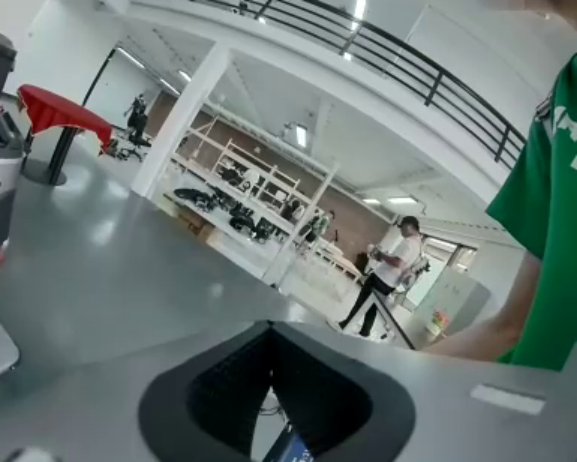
farther from viewpoint point (267, 90) vs point (433, 45): point (267, 90)
camera range to point (90, 194): 1.96 metres
Euclidean distance point (433, 45) to point (345, 164): 3.45 metres
larger camera distance point (453, 140) or point (245, 264): point (245, 264)
camera range to point (447, 51): 2.51 metres
